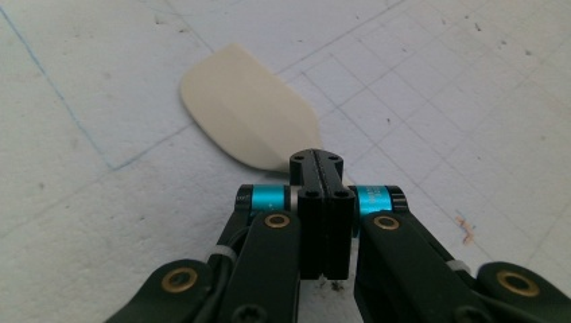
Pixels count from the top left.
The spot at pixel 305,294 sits 9.8 cm from the camera.
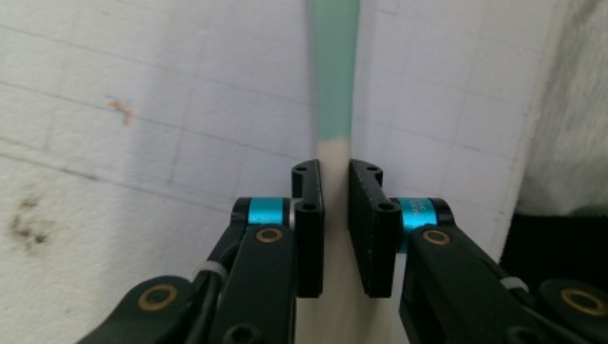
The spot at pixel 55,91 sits 11.4 cm from the camera.
